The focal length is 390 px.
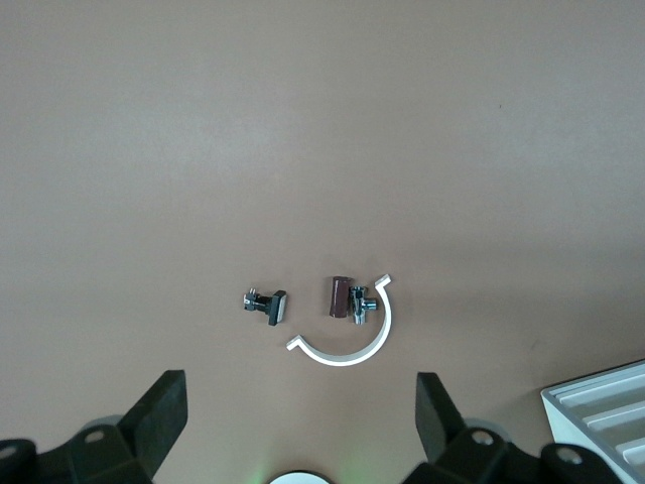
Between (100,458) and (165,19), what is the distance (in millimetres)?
640

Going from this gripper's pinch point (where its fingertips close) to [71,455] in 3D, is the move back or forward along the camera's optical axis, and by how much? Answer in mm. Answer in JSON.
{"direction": "back", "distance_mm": 67}

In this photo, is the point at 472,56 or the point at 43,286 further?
the point at 43,286

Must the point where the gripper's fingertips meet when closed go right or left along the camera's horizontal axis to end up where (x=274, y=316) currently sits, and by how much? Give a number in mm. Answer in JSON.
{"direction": "left", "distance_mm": 69}

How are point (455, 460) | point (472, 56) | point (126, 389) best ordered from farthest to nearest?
point (126, 389), point (472, 56), point (455, 460)

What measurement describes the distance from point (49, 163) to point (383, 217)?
0.531 m

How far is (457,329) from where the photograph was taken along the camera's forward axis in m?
0.635

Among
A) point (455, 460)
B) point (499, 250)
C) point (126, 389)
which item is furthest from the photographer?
point (126, 389)

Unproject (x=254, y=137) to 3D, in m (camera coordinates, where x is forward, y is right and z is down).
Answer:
(0.596, -0.109, -0.166)

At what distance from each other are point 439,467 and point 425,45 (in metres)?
0.603

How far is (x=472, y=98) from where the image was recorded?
0.578m

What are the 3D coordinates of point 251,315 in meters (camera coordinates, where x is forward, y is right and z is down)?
(0.640, -0.122, 0.113)

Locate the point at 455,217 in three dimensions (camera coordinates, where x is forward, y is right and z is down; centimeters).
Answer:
(60.7, 20.1, -4.5)

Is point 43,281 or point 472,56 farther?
point 43,281

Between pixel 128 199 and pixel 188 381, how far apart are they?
1.045 feet

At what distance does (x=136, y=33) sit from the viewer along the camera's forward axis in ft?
1.889

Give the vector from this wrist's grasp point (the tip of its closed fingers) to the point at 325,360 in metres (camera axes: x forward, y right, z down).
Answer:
(0.466, 0.009, 0.122)

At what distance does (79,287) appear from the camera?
0.640 m

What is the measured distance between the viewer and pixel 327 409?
26.09 inches

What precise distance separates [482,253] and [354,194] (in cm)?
22.3

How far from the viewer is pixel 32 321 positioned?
65.1 cm

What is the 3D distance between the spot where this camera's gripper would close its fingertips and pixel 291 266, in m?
0.465

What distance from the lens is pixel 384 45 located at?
0.570m

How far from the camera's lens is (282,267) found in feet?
2.055

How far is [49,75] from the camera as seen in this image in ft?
1.930

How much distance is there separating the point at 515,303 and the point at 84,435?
2.103 feet

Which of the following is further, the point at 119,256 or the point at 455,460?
the point at 119,256
